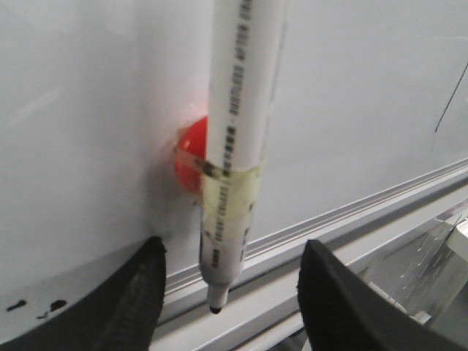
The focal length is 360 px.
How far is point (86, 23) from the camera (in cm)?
7.4
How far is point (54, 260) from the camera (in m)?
0.101
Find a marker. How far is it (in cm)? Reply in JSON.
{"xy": [247, 25], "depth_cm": 6.6}
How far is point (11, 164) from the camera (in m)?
0.080
